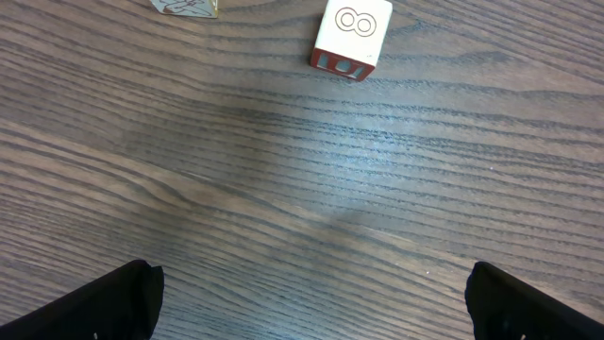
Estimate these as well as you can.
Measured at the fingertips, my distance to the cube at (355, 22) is 5 inches.
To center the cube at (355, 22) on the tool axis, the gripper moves 1 inch right and 3 inches up.
